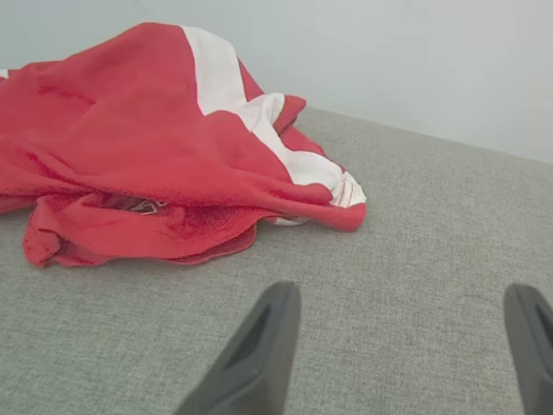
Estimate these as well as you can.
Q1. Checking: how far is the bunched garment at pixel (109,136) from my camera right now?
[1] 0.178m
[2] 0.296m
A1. 2

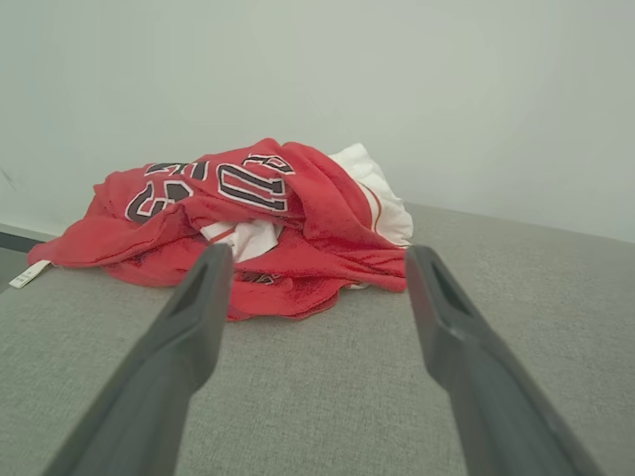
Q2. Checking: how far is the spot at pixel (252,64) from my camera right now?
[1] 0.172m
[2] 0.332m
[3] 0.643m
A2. 3

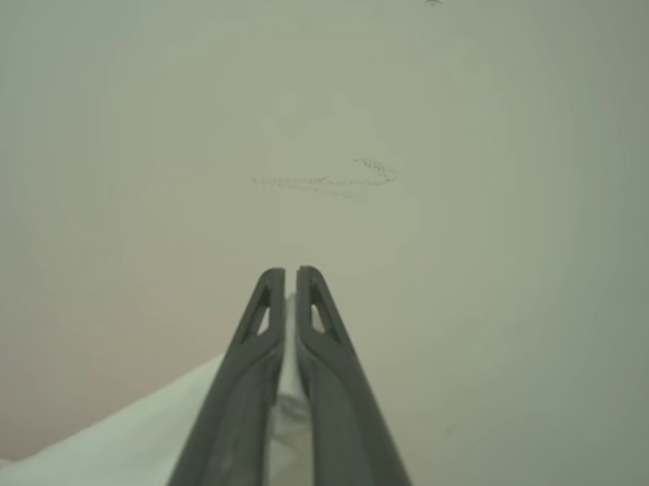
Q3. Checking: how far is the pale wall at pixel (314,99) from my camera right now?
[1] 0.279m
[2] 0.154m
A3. 1

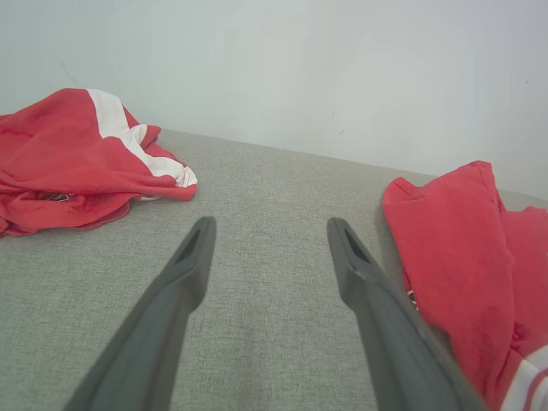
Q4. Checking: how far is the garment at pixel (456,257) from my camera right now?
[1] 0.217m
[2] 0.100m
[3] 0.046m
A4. 1

